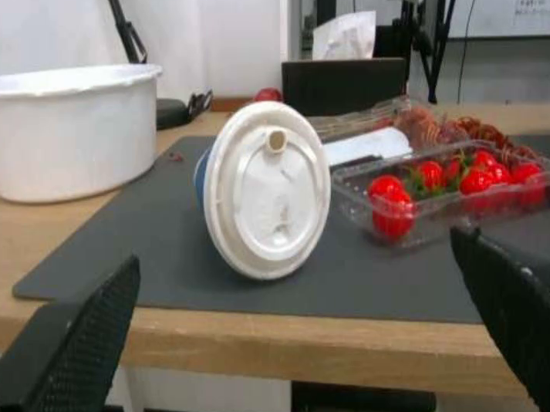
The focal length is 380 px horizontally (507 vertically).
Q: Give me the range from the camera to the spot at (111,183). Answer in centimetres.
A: roughly 40.9 cm
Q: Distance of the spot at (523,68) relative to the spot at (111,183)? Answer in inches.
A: roughly 119.5 in
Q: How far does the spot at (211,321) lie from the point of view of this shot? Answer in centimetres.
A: roughly 22.5 cm
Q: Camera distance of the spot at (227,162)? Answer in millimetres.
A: roughly 232 mm
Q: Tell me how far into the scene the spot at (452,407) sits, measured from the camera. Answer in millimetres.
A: roughly 1221 mm
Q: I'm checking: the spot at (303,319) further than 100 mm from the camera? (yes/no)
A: yes
